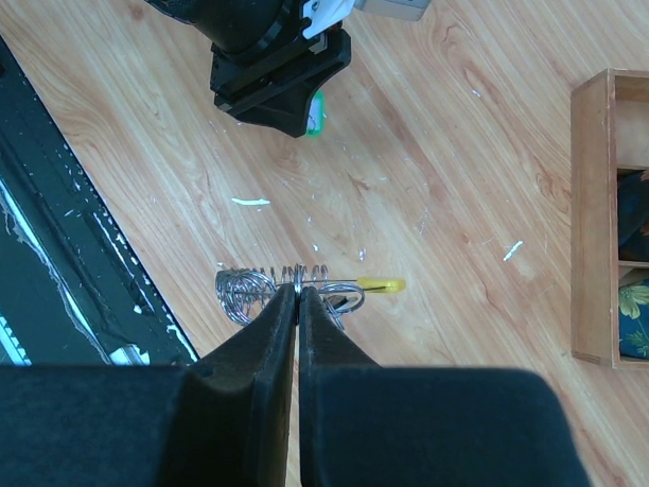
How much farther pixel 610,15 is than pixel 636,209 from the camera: 8.2 centimeters.
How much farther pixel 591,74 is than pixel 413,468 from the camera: 38.9 centimeters.
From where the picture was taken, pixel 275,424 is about 6.8 centimeters away.
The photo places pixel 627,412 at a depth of 39.1 centimeters.
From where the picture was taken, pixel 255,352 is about 8.6 centimeters away.
